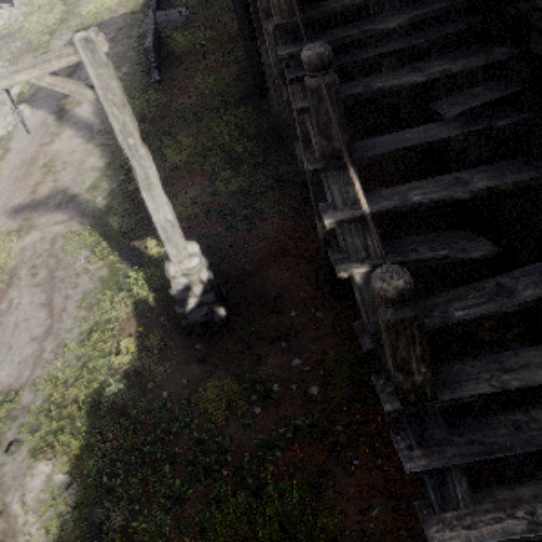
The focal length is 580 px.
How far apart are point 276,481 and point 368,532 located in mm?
1142

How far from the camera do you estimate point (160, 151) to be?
13.6m

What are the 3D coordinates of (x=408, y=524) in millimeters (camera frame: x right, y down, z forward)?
(1283, 2410, 6525)

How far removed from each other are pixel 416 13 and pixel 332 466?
16.8ft

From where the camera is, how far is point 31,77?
655 cm

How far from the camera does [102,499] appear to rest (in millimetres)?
7625

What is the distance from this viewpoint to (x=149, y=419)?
27.3 ft

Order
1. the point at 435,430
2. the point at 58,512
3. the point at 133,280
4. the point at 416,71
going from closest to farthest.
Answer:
the point at 435,430
the point at 416,71
the point at 58,512
the point at 133,280

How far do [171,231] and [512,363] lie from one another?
4675 mm

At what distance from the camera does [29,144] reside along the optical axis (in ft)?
51.3

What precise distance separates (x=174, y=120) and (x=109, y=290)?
20.0ft

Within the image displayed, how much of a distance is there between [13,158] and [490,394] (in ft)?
46.3

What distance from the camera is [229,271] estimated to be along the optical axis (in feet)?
33.2

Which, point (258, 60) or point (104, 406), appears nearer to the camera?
point (104, 406)

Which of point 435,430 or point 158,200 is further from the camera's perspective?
point 158,200

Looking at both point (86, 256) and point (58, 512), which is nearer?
point (58, 512)

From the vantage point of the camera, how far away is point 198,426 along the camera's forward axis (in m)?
8.06

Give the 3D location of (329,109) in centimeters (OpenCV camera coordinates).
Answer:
(51, -147, 516)

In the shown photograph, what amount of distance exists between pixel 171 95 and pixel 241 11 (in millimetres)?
3813

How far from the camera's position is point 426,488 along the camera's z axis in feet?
17.1

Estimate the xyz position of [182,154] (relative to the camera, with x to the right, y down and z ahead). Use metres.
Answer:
(-2.15, -2.80, 13.44)

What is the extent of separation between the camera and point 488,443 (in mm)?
5202

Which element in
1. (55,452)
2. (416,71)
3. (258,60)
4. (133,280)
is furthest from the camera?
(258,60)
